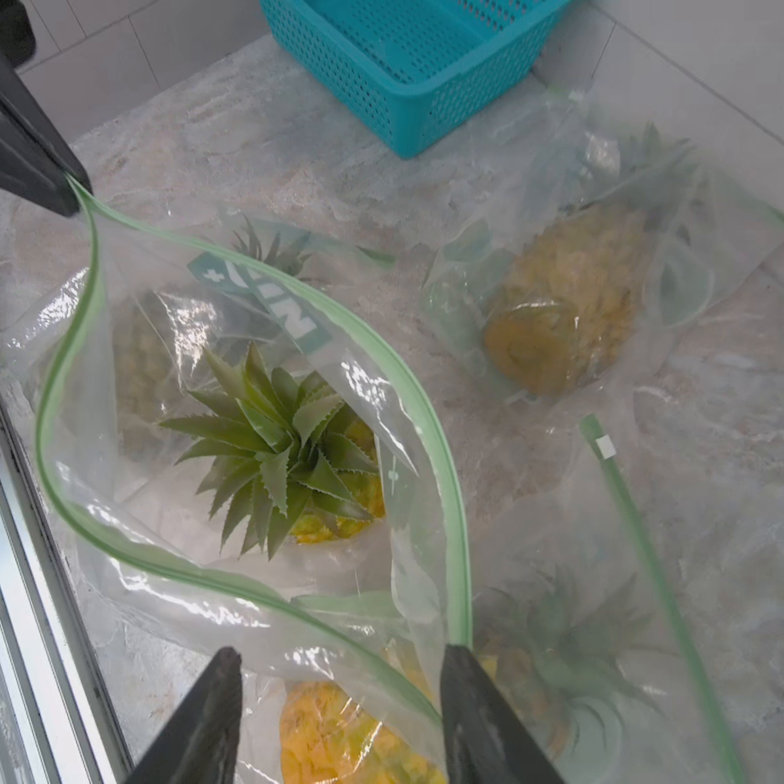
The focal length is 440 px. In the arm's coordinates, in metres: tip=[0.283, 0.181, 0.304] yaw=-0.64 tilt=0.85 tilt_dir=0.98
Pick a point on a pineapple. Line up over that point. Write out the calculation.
Pineapple: pixel (291, 445)
Spot straight below the gripper: (361, 622)
Offset right in the picture ≈ -0.032 m
Offset up in the picture ≈ 0.082 m
Picture right, in the arm's axes = (cos(yaw), sin(yaw)) = (cos(-0.64), sin(-0.64)) = (0.802, -0.597)
Picture up, in the arm's axes = (-sin(yaw), cos(yaw)) = (0.597, 0.802)
Move = offset right × picture right + offset up × picture up = -0.032 × (0.802, -0.597) + 0.082 × (0.597, 0.802) = (0.023, 0.085) m
New position = tip + move = (0.283, 0.181) + (0.023, 0.085) = (0.306, 0.266) m
Length of the move = √(0.023² + 0.085²) = 0.088 m
Lined up already (within 0.02 m)? 0.088 ≥ 0.02, so no
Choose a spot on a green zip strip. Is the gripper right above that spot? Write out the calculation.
Green zip strip: pixel (591, 428)
Spot straight below the gripper: (361, 622)
Offset right in the picture ≈ 0.210 m
Offset up in the picture ≈ 0.151 m
Picture right, in the arm's axes = (cos(yaw), sin(yaw)) = (cos(-0.64), sin(-0.64)) = (0.802, -0.597)
Picture up, in the arm's axes = (-sin(yaw), cos(yaw)) = (0.597, 0.802)
Move = offset right × picture right + offset up × picture up = 0.210 × (0.802, -0.597) + 0.151 × (0.597, 0.802) = (0.259, -0.004) m
New position = tip + move = (0.283, 0.181) + (0.259, -0.004) = (0.542, 0.177) m
Length of the move = √(0.259² + (-0.004)²) = 0.259 m
Lined up (within 0.02 m)? 0.259 ≥ 0.02, so no
